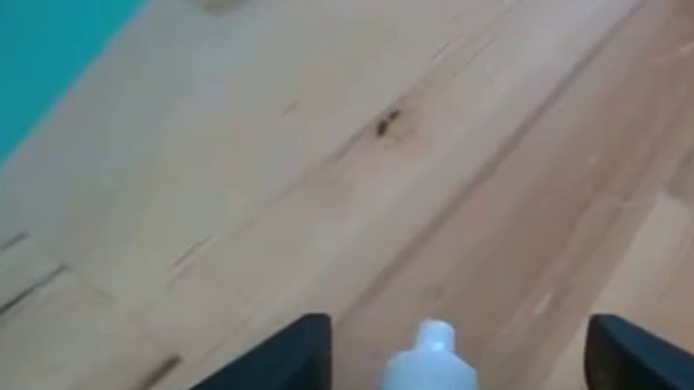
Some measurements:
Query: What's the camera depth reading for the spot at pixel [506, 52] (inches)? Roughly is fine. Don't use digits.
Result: Six inches.
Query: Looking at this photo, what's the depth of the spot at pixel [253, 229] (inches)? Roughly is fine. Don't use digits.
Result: Four inches.
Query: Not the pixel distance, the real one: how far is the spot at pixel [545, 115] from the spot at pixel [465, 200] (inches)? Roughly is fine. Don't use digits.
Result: One inch.
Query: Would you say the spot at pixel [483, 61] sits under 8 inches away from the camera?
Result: Yes.
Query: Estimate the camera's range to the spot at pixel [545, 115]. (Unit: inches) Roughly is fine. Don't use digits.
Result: Five inches.
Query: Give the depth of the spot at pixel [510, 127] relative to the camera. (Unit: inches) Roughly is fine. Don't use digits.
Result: Five inches.
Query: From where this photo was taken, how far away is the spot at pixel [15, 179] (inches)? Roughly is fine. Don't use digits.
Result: Five inches.
